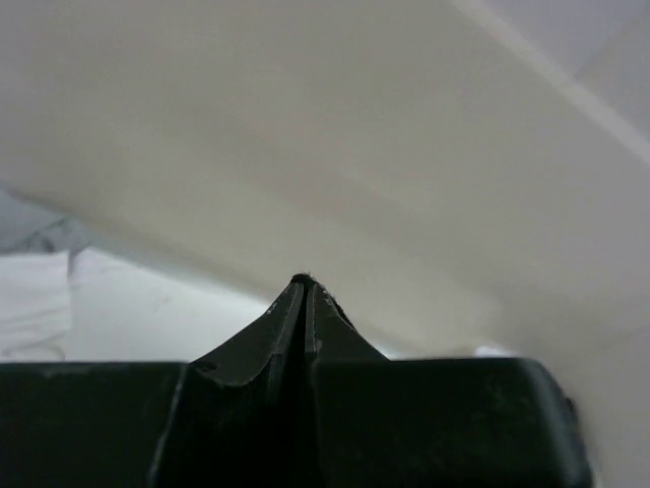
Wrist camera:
Q1. Along the viewing direction, how far away is the spot at pixel <25, 50>, in centimeters?
A1. About 44.6 centimeters

Q2. Estimate the camera's range to the spot at pixel <635, 373>. (Unit: centimeters)
A2. About 76.9 centimeters

Q3. Between the spot at pixel <47, 239> and the spot at pixel <59, 98>, how far is it, in centimeters?
A3. About 18.3 centimeters

Q4. So how far is the spot at pixel <485, 211> from the spot at pixel <635, 373>, in centimeters?
A4. About 51.5 centimeters

